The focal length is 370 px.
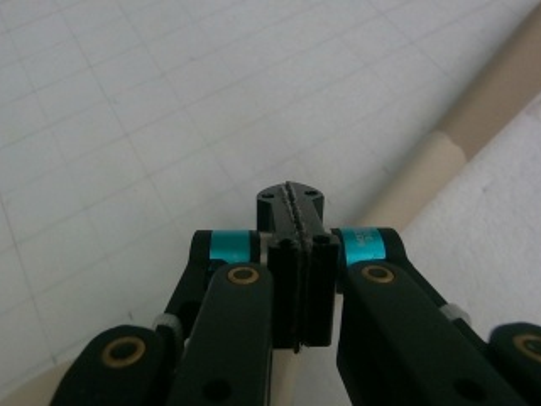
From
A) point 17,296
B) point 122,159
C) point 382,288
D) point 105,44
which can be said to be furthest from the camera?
point 105,44

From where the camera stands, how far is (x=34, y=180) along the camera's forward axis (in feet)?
0.405

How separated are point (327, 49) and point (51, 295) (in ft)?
0.440

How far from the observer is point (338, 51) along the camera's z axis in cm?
15.0

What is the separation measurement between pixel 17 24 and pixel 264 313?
17.5 centimetres

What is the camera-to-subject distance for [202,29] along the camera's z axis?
0.505 feet

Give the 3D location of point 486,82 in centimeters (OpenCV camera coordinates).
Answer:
(8.2, -4.6, 14.5)

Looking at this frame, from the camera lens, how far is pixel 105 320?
0.346 ft

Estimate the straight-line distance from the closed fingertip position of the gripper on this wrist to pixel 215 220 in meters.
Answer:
0.021

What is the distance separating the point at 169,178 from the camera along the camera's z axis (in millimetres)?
125

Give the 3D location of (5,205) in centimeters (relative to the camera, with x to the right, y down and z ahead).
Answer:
(-9.0, 0.1, 11.9)

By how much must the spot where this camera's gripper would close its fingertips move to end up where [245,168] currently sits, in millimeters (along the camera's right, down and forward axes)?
(-11, -18, 15)

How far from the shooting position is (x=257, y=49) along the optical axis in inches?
5.90

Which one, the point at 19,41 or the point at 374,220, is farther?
the point at 19,41

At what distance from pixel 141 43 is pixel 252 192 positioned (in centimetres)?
8.4

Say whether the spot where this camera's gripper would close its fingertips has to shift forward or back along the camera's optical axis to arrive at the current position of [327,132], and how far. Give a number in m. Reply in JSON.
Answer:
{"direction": "forward", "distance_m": 0.022}

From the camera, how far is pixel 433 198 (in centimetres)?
12.5

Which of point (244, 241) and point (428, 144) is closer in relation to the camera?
point (244, 241)

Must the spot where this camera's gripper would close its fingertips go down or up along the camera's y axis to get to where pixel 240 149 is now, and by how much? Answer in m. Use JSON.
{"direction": "up", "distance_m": 0.025}

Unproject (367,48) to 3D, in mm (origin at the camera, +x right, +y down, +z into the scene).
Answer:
(39, -63, 151)

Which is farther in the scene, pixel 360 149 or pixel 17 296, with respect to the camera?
pixel 360 149

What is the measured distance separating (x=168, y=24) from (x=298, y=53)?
0.189ft

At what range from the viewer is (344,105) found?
139 millimetres

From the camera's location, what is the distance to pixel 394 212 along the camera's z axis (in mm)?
122

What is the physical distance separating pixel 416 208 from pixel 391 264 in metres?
0.058

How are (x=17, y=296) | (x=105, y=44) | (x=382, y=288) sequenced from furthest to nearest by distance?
(x=105, y=44) → (x=17, y=296) → (x=382, y=288)
